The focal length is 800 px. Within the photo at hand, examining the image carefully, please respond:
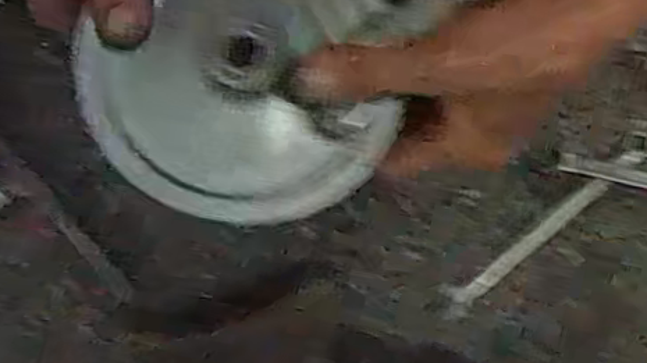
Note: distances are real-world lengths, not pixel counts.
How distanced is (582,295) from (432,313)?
73 millimetres

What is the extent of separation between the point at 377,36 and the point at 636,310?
17.8cm

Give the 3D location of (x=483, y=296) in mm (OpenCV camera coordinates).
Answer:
(77, 55, 376)

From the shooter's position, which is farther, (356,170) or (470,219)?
(470,219)

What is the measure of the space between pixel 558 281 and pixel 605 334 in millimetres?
34

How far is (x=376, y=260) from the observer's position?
39.2 centimetres

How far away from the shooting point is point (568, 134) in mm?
384

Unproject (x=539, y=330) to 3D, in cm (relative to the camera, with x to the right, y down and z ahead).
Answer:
(10.3, 7.1, 37.0)

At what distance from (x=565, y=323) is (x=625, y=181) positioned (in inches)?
3.00

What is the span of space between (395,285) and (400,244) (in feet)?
0.067

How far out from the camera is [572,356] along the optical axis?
1.198ft

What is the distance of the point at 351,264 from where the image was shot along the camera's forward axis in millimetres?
392

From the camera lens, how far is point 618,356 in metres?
0.362

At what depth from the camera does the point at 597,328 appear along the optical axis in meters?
0.366

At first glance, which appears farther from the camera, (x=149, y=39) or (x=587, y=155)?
(x=587, y=155)

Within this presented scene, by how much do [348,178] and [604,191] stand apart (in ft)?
0.428

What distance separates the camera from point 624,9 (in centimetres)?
27.4

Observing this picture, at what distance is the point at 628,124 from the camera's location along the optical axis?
15.11 inches

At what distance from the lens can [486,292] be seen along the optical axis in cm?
37.7

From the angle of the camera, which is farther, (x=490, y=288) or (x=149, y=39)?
(x=490, y=288)

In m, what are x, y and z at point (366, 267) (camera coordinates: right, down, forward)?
(0.022, 0.042, 0.392)
